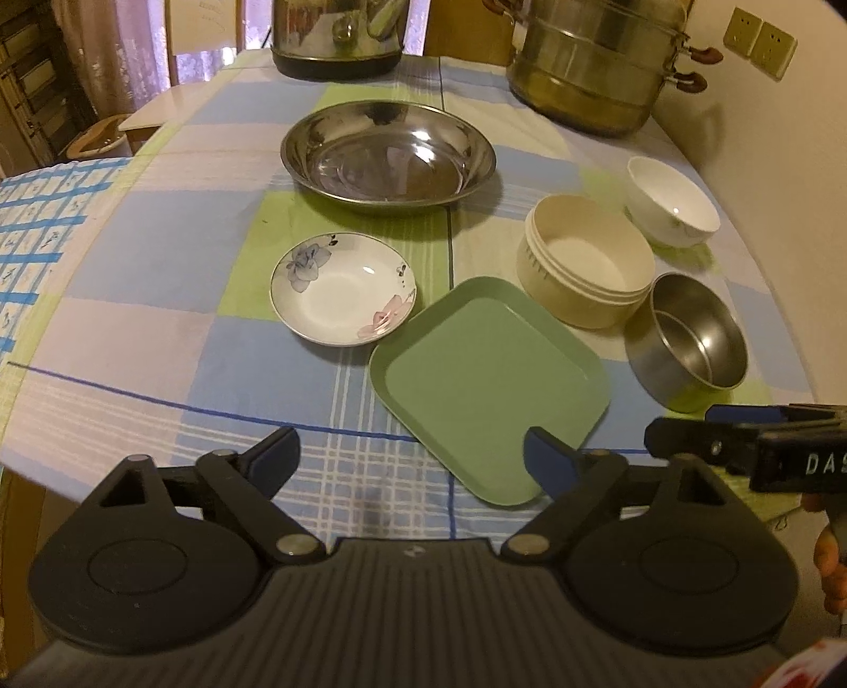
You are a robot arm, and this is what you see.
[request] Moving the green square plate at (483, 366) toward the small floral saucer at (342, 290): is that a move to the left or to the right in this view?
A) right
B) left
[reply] B
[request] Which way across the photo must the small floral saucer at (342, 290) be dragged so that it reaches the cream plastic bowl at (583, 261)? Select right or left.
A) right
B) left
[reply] A
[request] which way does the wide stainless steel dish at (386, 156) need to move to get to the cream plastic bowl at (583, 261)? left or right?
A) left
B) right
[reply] B
